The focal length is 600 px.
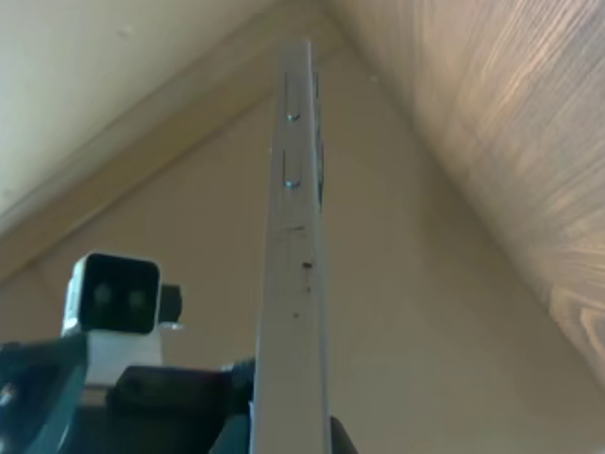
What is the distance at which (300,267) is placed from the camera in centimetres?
9.2

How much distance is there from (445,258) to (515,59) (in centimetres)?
43.9

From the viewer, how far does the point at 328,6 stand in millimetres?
842

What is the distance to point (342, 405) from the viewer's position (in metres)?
0.811

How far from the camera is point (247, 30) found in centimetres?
90.4

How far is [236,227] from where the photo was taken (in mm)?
893

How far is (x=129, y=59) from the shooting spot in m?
0.798

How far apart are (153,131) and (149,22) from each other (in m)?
0.205

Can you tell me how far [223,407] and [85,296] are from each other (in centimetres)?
8.9

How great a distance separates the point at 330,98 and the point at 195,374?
0.615 meters

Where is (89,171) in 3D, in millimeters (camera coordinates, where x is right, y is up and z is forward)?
(-339, 88, 937)

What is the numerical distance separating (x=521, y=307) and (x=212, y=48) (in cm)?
57.9

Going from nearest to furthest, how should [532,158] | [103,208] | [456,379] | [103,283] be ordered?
1. [103,283]
2. [532,158]
3. [456,379]
4. [103,208]

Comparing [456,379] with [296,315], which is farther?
[456,379]

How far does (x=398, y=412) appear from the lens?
802 mm

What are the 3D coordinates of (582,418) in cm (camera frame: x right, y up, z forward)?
(35.8, -24.5, 77.1)

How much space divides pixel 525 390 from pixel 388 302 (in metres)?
0.207

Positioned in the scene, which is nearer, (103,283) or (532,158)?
(103,283)

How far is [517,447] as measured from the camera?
782 millimetres

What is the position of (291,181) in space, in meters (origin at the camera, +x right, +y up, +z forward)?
(-0.002, 0.008, 0.108)

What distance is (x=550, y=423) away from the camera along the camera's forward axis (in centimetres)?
77.6

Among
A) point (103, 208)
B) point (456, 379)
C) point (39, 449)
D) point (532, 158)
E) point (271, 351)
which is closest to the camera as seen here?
point (271, 351)

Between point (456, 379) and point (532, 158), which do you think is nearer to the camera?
point (532, 158)
